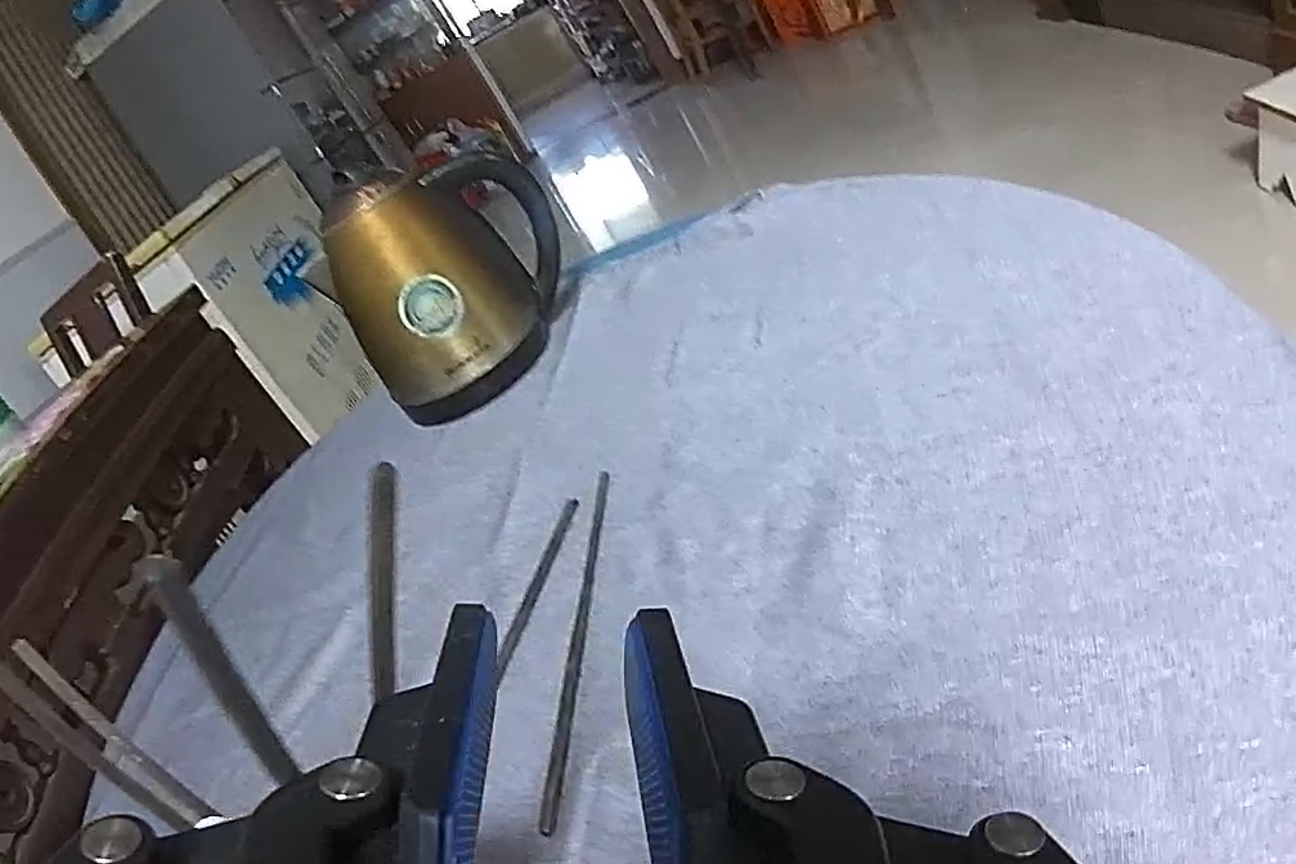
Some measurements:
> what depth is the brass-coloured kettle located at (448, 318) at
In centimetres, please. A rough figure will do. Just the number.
65
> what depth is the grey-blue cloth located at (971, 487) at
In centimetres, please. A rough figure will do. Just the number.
33
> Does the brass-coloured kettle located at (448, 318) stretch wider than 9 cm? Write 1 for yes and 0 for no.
1
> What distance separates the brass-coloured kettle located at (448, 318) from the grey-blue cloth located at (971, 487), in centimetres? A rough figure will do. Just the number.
44
